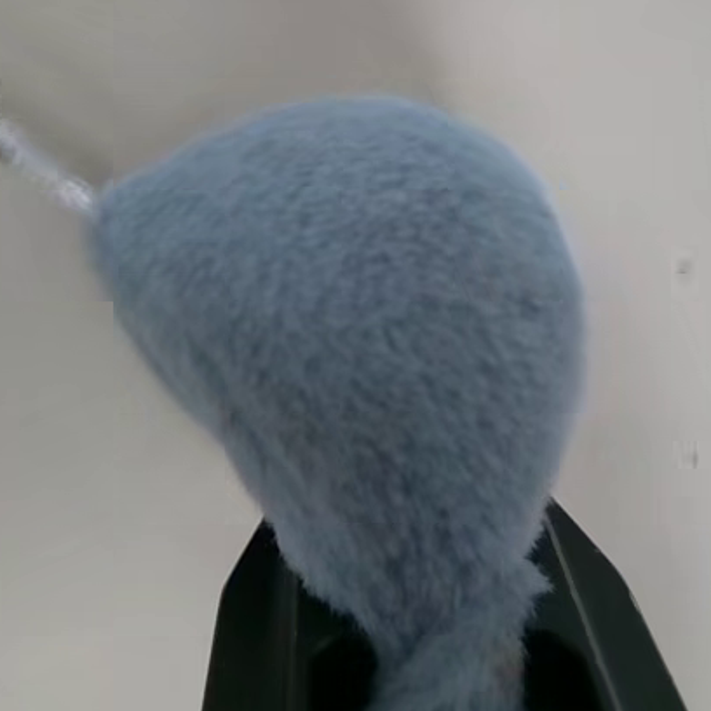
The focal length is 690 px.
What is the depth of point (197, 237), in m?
0.069
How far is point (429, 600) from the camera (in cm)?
6.1
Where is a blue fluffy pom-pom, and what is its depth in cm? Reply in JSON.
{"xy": [354, 366], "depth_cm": 6.2}
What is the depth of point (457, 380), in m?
0.062
